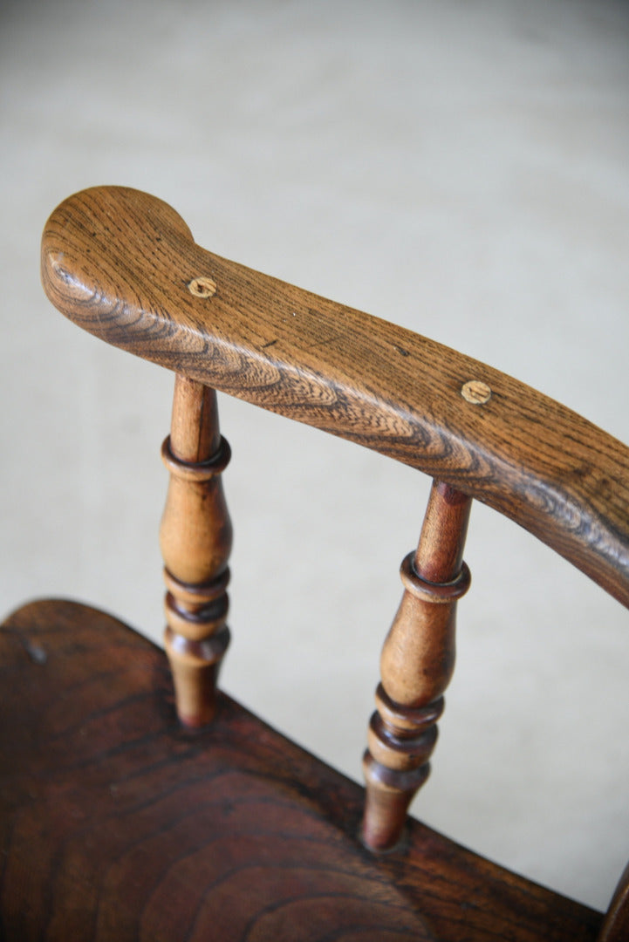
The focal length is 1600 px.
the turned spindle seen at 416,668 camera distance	90.2 cm
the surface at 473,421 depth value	76.7 cm
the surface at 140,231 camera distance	84.4 cm
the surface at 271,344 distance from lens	78.7 cm
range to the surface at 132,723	106.5 cm
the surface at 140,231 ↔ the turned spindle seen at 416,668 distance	28.7 cm
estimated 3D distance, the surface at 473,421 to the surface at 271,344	10.6 cm
